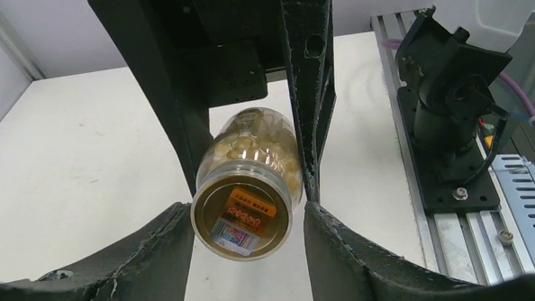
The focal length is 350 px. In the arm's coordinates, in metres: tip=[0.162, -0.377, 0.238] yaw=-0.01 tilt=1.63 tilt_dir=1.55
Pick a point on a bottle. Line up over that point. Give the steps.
Bottle: pixel (249, 177)
Where the gripper would land: (247, 211)
Offset right in the image ≈ 0.007 m
Offset up in the image ≈ -0.002 m
Image right, in the arm's axes = (cos(yaw), sin(yaw)) = (cos(-0.01), sin(-0.01)) = (1.000, -0.010)
Image up, in the arm's axes = (-sin(yaw), cos(yaw)) = (0.010, 1.000)
Move = offset right * image right + offset up * image up = 0.007 * (1.000, -0.010) + (-0.002) * (0.010, 1.000) = (0.007, -0.002) m
Goal = tip + move = (0.162, -0.377) + (0.007, -0.002) = (0.169, -0.379) m
Distance to move = sqrt(0.007^2 + (-0.002)^2) = 0.007 m
Lined up before the move (within 0.02 m)? 0.007 < 0.02, so yes
